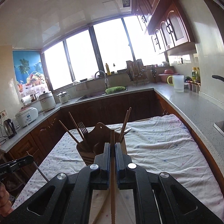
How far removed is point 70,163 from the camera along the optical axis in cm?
39.7

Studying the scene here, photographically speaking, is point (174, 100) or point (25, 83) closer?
point (174, 100)

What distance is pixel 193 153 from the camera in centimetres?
28.0

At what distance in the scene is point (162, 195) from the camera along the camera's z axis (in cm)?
4.8

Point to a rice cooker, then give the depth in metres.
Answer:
(26, 117), 0.981 metres

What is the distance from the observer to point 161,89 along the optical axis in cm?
104.6

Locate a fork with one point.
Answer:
(83,129)

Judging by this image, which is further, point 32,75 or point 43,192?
point 32,75

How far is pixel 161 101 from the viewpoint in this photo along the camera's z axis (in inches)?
37.20

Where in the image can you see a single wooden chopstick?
[112,185]

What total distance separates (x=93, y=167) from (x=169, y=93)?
0.974 meters

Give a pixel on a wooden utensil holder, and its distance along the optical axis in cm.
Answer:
(99, 132), 31.8 cm

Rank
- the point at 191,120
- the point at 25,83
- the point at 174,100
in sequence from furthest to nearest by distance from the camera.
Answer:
1. the point at 25,83
2. the point at 174,100
3. the point at 191,120

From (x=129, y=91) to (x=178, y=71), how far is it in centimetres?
88.6

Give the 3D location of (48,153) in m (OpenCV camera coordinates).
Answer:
(-0.815, 0.516, 1.098)

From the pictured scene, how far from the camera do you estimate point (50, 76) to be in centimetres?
194.0

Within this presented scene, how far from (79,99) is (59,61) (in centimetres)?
104.2

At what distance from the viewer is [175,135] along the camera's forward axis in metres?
0.406

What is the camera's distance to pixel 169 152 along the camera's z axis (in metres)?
0.334

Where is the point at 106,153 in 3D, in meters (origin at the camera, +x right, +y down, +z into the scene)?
(-0.005, 0.039, 0.096)

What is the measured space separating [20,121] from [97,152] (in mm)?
1258
